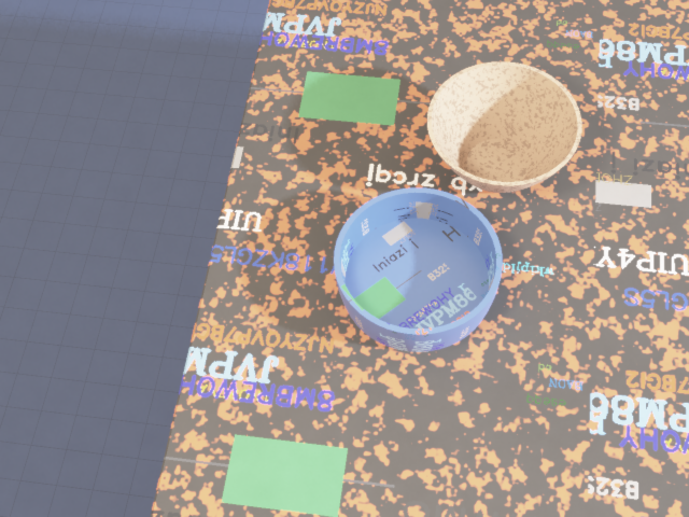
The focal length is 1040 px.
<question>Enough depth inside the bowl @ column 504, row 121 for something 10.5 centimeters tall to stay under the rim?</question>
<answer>no</answer>
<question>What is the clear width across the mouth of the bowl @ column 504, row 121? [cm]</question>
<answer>12.6 centimeters</answer>
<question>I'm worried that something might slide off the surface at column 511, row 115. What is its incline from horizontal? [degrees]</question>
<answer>59 degrees</answer>
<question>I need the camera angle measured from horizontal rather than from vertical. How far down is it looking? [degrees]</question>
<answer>60 degrees</answer>
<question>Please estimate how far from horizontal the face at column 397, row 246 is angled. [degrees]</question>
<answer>0 degrees</answer>
